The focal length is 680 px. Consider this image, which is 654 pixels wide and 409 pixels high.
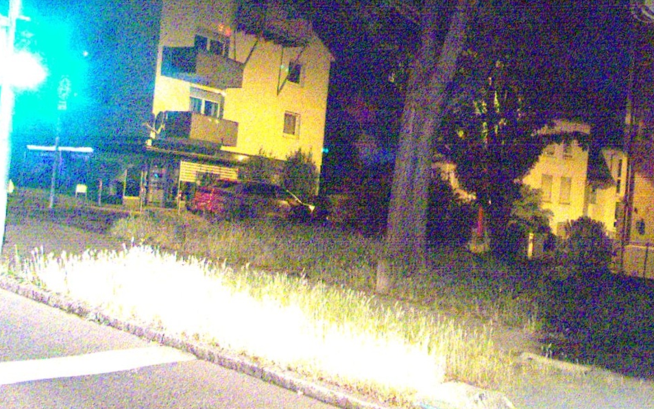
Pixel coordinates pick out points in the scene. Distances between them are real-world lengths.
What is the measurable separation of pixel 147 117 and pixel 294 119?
29.3 ft

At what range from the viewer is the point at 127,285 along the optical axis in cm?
775

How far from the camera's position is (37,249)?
11.4 metres

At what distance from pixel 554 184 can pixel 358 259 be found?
31.1 m

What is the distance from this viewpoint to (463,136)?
78.1ft

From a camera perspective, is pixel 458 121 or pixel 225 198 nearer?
pixel 458 121

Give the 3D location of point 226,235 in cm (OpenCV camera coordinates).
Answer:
(-177, 54, 1300)

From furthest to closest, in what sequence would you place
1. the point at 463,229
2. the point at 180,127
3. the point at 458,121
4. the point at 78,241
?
the point at 180,127, the point at 463,229, the point at 458,121, the point at 78,241

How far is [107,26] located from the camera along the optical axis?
3414 centimetres

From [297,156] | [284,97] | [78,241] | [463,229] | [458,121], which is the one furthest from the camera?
[284,97]

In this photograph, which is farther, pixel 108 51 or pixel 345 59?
pixel 345 59

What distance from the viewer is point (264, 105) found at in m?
35.7

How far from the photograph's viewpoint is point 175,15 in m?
31.6

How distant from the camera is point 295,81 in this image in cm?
3745

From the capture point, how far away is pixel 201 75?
102 ft

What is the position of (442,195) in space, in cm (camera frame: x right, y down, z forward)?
(361, -27, 2088)

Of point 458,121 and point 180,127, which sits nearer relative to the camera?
point 458,121

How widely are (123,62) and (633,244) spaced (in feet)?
77.4

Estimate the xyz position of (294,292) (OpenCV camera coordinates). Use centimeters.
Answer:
(-37, 105, 862)

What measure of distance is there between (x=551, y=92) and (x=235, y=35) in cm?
1838

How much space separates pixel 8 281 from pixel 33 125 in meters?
31.5

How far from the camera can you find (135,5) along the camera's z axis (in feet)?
106

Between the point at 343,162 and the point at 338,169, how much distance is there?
66cm
